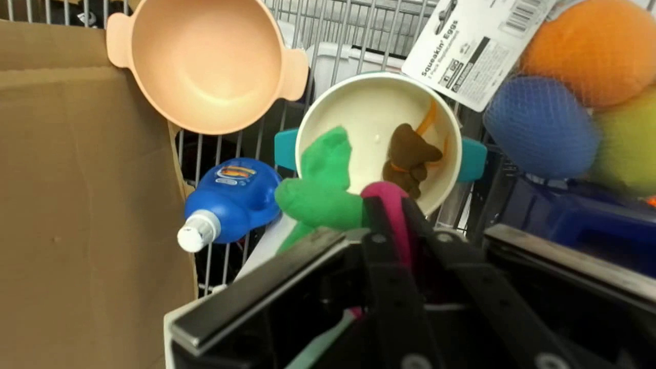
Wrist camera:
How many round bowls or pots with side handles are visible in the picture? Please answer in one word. Two
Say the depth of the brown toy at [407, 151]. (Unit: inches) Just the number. 12.2
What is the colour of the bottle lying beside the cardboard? Blue with a white cap
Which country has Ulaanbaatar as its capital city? Mongolia
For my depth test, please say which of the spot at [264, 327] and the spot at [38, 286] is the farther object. spot at [38, 286]
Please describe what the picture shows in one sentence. A black gripper holds a green and pink plush item above a cream pot containing a small brown toy, with a peach bowl, a blue bottle, cardboard and a netted pack of colourful toy eggs nearby.
